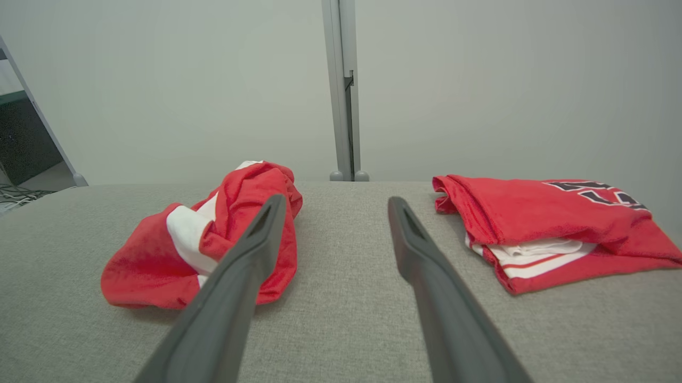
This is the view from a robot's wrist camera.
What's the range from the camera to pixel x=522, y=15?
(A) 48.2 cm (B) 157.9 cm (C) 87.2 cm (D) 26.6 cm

(A) 48.2 cm

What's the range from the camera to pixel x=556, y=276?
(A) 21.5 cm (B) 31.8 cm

(A) 21.5 cm

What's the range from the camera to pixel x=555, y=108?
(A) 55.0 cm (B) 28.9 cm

(A) 55.0 cm

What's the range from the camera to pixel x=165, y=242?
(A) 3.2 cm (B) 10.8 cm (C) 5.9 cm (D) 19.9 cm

(D) 19.9 cm

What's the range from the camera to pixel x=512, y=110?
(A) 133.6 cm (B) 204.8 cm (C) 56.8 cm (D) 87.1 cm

(C) 56.8 cm

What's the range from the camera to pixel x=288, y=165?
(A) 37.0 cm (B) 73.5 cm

(B) 73.5 cm

